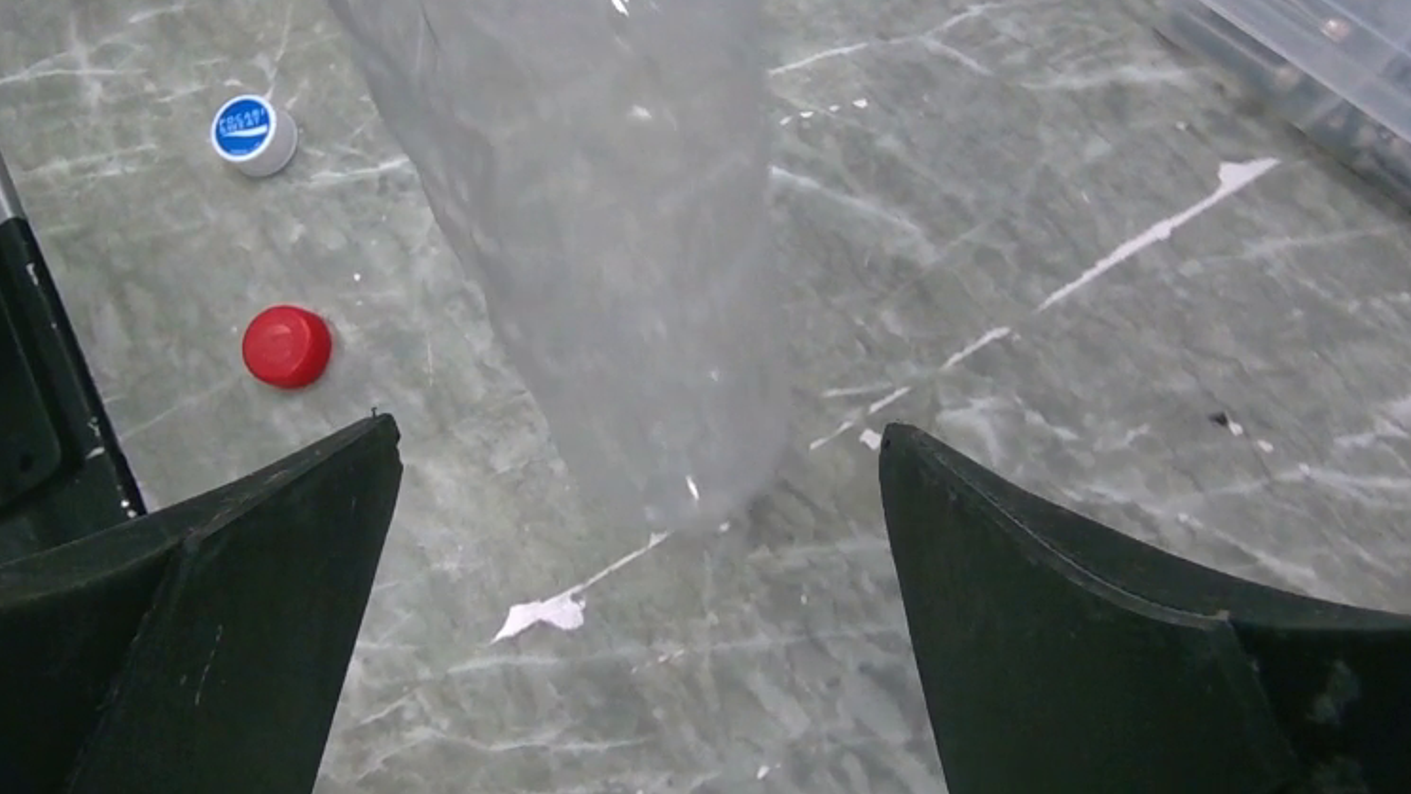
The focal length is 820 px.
If the camera were level and pointing due south, would the red cap seen at (x=285, y=347) be toward the east or west?
A: east
B: west
A
If the goal is to get the red cap seen at (x=285, y=347) farther from the photo's vertical midline, should I tap its left or right side?
A: right
B: left
A
